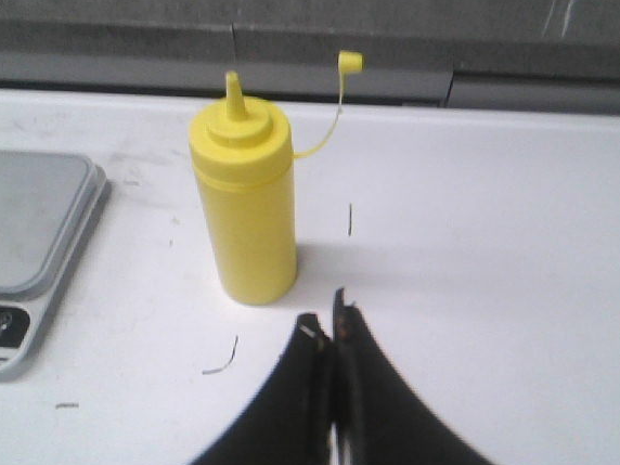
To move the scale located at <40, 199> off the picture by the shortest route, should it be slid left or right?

Left.

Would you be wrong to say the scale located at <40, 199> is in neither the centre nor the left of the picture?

Yes.

